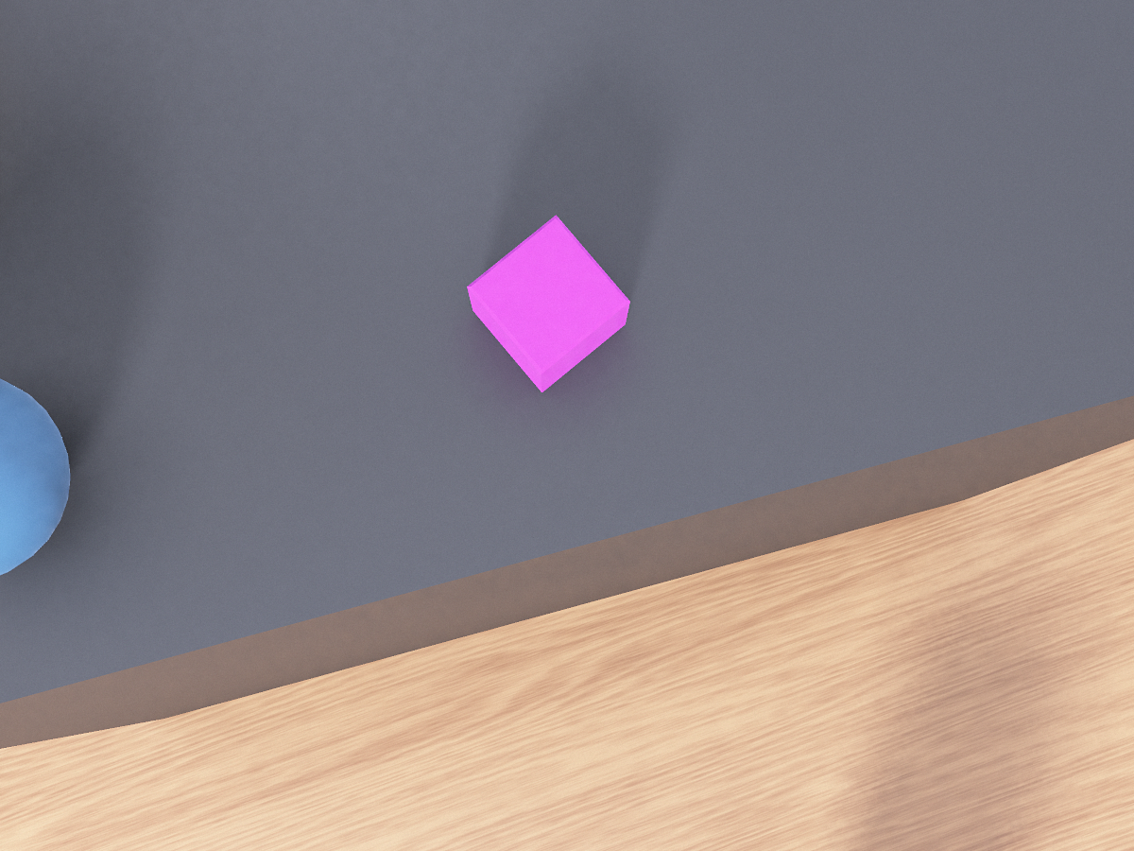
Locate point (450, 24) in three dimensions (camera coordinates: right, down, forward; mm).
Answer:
(-24, -84, 317)

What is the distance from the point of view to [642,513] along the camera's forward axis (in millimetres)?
302

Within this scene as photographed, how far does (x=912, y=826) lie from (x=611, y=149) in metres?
0.574

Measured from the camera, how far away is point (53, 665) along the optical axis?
29.7 cm

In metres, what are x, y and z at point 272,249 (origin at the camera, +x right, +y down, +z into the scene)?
(-0.060, -0.036, 0.310)

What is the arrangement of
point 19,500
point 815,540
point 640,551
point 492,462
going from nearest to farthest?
point 19,500, point 492,462, point 640,551, point 815,540

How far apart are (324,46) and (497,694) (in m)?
0.532

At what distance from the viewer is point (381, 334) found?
12.09 inches

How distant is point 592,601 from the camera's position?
806 millimetres

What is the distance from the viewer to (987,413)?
12.03 inches

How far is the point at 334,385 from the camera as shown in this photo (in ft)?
1.002

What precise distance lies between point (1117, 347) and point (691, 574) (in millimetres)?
504

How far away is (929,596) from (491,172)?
557 millimetres

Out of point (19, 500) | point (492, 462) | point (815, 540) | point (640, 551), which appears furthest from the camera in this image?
point (815, 540)

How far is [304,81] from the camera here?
315mm

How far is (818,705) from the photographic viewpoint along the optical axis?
2.623 ft

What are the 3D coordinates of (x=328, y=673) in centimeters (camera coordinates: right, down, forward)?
(-12.6, 13.1, 79.6)

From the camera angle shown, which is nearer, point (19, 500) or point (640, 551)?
point (19, 500)

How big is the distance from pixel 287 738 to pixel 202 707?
0.155 feet

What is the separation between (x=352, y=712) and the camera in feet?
2.617

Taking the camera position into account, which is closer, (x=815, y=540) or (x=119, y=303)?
(x=119, y=303)

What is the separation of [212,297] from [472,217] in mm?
55
